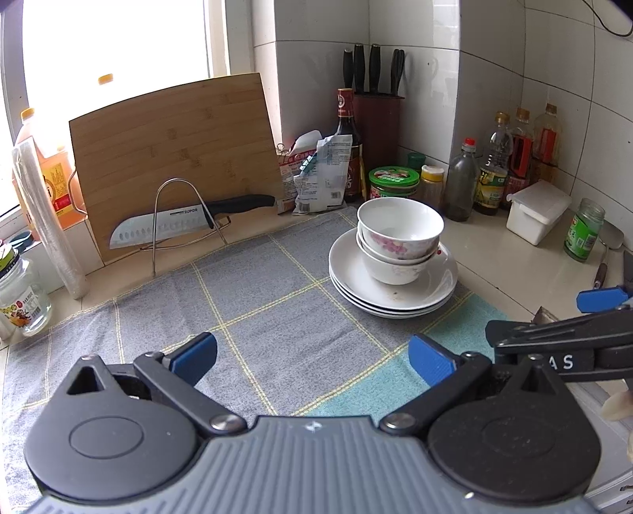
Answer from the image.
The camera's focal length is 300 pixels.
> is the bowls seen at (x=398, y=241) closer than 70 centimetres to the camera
yes
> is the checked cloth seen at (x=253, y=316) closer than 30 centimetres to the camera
no
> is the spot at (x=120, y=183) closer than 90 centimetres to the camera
yes
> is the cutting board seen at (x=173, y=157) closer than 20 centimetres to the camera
no
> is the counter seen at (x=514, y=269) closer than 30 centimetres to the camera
no
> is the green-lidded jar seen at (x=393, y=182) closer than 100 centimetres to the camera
yes
